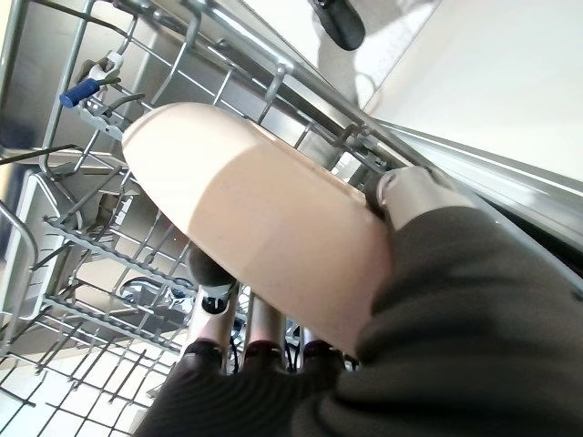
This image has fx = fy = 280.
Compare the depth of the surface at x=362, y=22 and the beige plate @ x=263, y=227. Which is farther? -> The surface at x=362, y=22
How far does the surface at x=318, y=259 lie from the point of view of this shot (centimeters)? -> 8.0 centimeters
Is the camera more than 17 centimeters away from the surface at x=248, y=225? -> Nope
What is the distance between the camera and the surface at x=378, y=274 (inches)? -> 3.2 inches
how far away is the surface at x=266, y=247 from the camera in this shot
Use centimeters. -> 8.1 centimeters
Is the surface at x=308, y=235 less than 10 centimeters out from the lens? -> Yep
